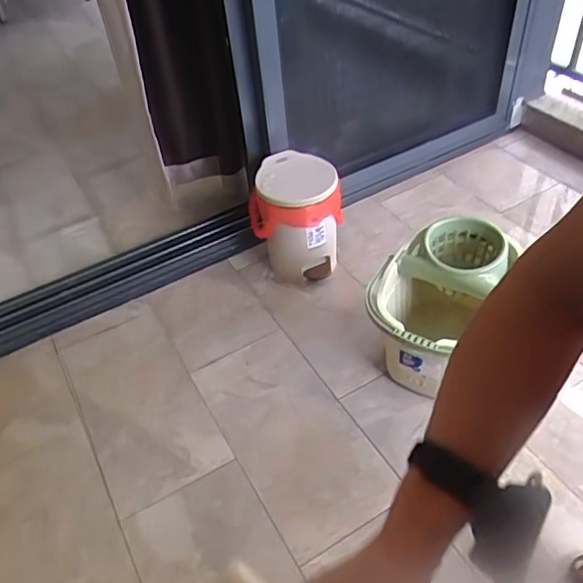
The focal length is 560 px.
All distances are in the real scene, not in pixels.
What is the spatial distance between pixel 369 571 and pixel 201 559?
102.6 centimetres

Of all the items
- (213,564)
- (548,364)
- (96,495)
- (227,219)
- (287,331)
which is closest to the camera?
(548,364)

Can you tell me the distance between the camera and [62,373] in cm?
164.6

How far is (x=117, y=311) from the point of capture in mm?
1858

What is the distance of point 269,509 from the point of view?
4.382 ft

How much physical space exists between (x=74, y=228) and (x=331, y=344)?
3.628ft

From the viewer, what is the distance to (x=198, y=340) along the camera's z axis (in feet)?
5.701

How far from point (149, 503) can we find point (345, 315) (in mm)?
786

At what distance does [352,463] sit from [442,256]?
0.625 meters

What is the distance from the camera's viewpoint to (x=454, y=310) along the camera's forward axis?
170.1 cm

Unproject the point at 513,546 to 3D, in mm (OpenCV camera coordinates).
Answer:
(153, 175, 382)

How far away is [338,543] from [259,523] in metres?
0.191

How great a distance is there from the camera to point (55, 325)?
182.6cm

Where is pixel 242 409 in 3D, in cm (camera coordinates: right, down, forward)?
(-13.8, 33.1, 155.6)

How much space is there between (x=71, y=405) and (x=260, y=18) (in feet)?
4.104

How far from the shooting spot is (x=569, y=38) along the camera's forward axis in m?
2.190

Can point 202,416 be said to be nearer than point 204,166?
Yes

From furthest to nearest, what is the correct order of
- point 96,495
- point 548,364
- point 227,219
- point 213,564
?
point 227,219 → point 96,495 → point 213,564 → point 548,364

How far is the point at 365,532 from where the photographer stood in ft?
4.166

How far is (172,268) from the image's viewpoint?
6.305 feet

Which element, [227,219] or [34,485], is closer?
[34,485]

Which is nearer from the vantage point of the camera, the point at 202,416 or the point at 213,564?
the point at 213,564

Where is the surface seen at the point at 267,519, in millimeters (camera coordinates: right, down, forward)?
(-56, 542, 1320)
